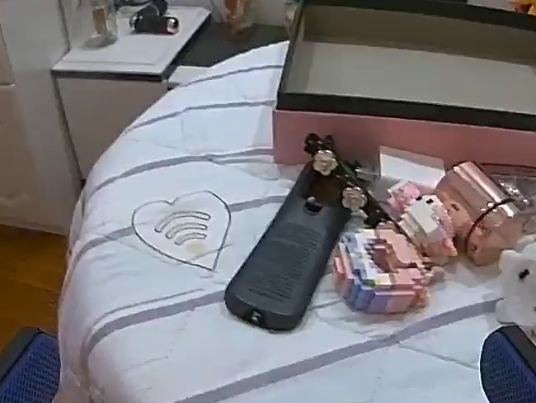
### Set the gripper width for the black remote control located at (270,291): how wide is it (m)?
Roughly 0.043 m.

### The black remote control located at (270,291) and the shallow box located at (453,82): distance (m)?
0.312 m or so.

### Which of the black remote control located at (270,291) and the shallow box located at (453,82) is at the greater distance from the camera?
The shallow box lies farther out.

